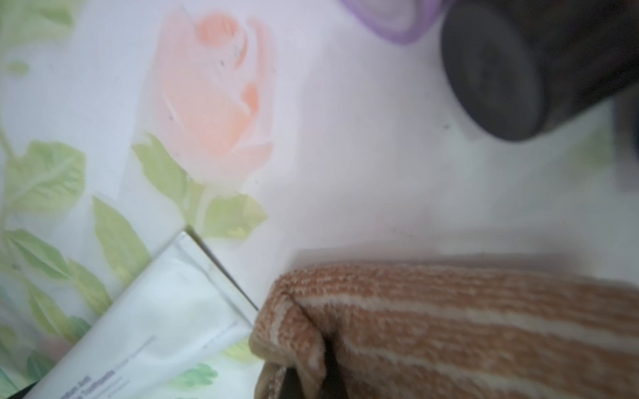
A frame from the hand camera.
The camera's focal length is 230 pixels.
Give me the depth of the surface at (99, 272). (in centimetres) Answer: 11.1 cm.
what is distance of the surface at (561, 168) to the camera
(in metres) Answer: 0.062 m.
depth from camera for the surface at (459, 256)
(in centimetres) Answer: 7.5 cm.
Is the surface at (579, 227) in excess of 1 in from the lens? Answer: Yep.
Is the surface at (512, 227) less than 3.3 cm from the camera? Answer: Nope.
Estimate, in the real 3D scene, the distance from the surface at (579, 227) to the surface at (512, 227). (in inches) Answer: 0.6 in.
